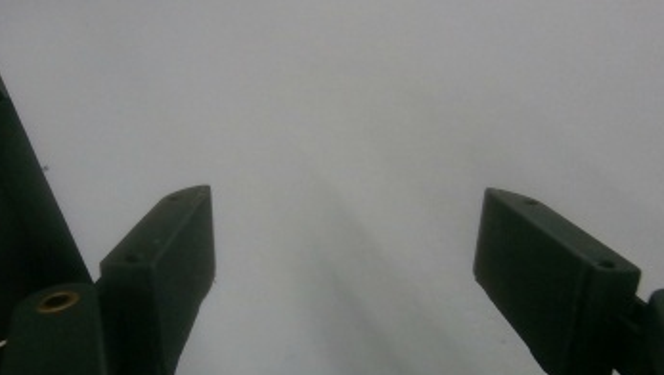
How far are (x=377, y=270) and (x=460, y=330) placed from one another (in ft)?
0.126

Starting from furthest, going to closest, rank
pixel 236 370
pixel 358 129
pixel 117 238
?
1. pixel 358 129
2. pixel 117 238
3. pixel 236 370

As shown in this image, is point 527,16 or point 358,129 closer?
point 358,129

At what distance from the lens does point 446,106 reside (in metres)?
0.213

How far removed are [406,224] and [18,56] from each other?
0.242 m

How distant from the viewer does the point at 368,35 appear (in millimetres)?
234

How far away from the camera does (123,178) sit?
7.74 inches

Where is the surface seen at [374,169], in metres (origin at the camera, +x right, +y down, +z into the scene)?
(0.019, -0.009, 0.197)

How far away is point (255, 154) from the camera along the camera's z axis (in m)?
0.201

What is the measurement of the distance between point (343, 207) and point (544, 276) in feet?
0.375

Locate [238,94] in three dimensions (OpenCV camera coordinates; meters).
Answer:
(-0.050, -0.049, 0.217)

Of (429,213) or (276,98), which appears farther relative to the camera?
(276,98)

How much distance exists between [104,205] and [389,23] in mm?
179

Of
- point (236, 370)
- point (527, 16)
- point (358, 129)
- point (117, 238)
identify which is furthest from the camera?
point (527, 16)

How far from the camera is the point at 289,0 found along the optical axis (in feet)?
0.812

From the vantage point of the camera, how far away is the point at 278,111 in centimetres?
21.2

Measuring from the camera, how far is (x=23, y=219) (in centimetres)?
26.8

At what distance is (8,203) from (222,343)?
8.56 inches

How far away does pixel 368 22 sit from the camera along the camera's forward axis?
0.239m

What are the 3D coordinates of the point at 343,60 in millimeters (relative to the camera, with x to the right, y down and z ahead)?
(6, -69, 226)

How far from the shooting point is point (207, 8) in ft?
0.808

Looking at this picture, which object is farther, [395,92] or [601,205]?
[395,92]

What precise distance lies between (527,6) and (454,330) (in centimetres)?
18.7
